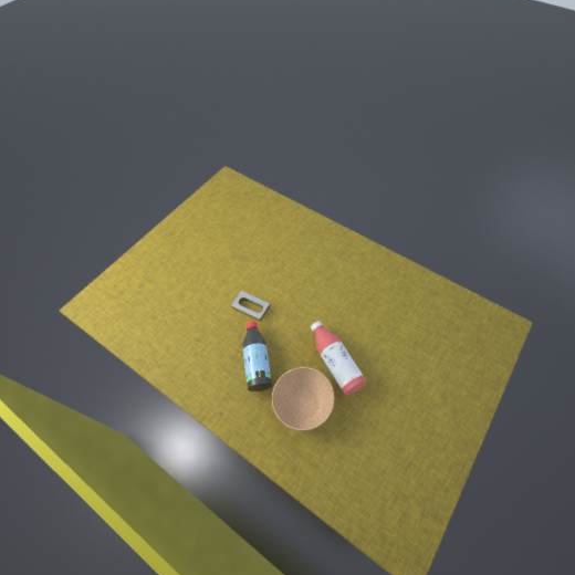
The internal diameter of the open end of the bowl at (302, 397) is 14 cm.
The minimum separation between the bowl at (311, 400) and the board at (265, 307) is 18 cm.
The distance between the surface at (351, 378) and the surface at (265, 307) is 30 cm.
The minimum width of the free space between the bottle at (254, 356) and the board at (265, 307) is 2 cm.
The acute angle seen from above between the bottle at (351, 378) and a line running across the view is 62°.
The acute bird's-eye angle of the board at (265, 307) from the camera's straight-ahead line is 57°.
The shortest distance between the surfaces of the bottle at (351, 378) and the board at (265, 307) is 13 cm.
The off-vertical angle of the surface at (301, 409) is 90°.
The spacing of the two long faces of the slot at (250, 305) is 3 cm.
